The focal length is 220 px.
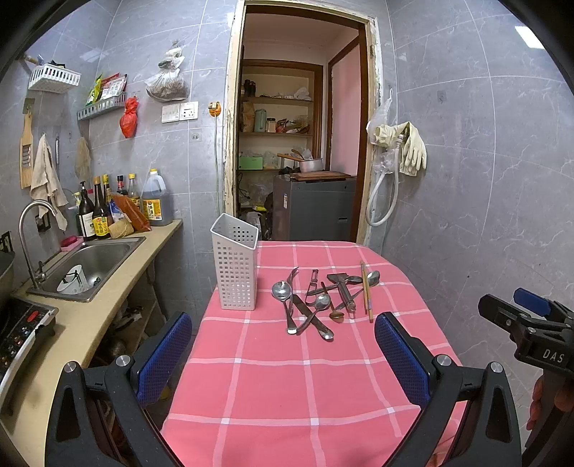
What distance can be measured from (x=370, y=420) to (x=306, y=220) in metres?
1.317

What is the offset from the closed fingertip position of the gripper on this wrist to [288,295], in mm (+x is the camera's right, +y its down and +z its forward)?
(10, 63, 340)

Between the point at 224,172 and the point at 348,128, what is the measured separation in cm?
115.5

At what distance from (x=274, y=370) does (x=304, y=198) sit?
122.1cm

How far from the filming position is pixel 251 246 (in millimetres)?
476

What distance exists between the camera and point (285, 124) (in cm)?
200.7

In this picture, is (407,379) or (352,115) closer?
(407,379)

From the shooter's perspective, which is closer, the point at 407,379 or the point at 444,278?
the point at 407,379

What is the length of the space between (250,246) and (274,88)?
7.051ft

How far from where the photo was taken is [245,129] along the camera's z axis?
1.922m

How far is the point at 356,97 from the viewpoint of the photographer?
1.275m

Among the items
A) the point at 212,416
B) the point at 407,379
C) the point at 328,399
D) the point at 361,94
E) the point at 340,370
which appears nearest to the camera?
the point at 407,379

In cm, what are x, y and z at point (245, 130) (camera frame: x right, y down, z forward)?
(-37.6, -116.9, 192.5)

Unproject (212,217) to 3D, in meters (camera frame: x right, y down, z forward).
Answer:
(-0.331, -0.150, 0.984)

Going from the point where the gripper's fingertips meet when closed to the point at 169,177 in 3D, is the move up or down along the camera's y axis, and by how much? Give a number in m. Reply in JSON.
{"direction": "up", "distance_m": 0.364}

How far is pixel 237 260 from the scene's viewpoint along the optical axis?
0.381 meters

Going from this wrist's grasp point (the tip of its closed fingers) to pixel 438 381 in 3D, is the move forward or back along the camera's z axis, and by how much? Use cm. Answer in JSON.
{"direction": "back", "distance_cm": 7.8}

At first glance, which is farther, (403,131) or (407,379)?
(403,131)

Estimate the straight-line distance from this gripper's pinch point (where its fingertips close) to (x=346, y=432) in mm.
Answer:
207

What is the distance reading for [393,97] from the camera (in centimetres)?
83.5

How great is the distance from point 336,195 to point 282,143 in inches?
42.04

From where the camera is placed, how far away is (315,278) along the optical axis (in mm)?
545

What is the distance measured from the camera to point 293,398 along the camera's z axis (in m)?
0.239

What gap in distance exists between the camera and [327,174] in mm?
1481

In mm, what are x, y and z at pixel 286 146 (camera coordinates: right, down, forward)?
(27, -1081, 2131)

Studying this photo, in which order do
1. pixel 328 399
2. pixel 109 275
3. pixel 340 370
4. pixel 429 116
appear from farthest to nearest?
pixel 429 116, pixel 109 275, pixel 340 370, pixel 328 399

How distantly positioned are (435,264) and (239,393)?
87.7 cm
